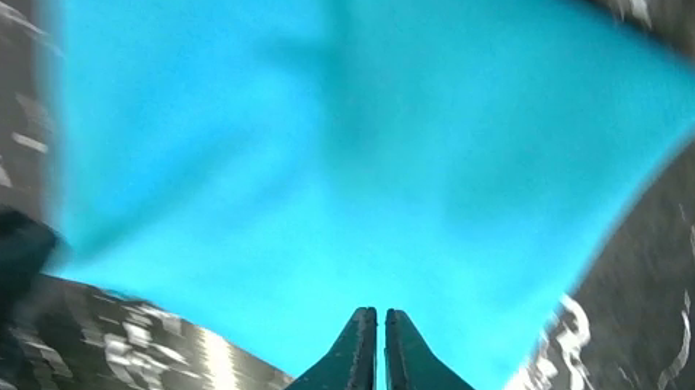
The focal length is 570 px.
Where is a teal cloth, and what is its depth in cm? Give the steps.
Position in the image: (326, 112)
Edges: (45, 10), (599, 247)
Size in the image = √((599 - 45)² + (247 - 10)²) = 603 px
Real size ≈ 23.7 cm
Distance from the camera = focal length × real size / size in the image = 570 × 23.7 / 603 = 22.4 cm
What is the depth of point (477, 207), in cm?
21.4
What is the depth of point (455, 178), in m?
0.210
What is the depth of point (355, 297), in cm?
24.3
